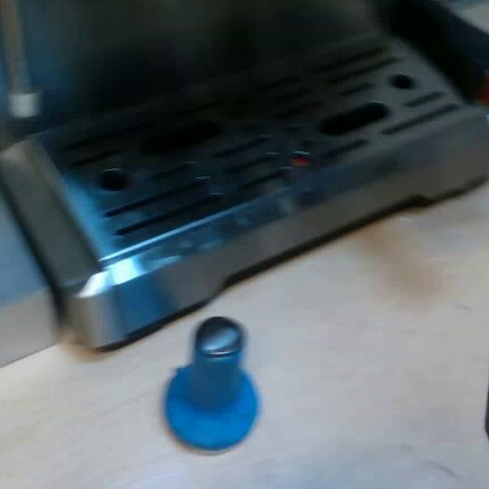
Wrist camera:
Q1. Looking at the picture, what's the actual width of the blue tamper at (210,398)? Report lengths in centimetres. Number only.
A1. 4.4

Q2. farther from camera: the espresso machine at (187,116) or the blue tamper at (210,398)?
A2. espresso machine

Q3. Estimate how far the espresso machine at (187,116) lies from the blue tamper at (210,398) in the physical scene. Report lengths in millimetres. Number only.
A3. 194

